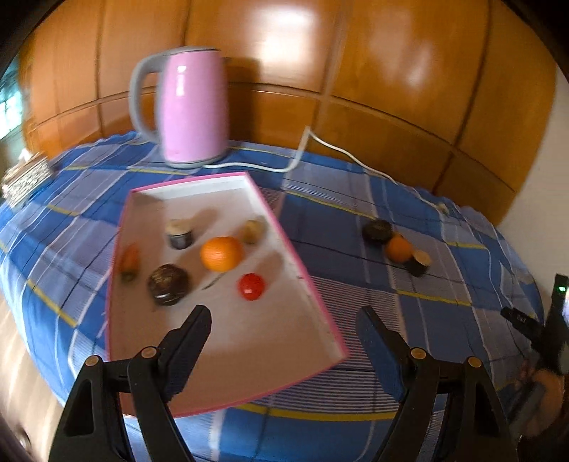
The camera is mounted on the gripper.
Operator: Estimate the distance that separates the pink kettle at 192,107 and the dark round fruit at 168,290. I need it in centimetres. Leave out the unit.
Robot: 31.6
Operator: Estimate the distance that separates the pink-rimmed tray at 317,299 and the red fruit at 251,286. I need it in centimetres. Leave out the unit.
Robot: 5.9
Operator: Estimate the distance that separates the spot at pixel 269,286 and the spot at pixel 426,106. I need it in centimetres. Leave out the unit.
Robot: 55.4
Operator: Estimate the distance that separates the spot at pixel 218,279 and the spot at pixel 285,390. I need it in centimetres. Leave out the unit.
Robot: 12.7
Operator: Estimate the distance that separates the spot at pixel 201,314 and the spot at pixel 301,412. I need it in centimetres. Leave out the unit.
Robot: 12.3
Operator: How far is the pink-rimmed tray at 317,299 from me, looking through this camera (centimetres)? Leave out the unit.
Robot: 18.7
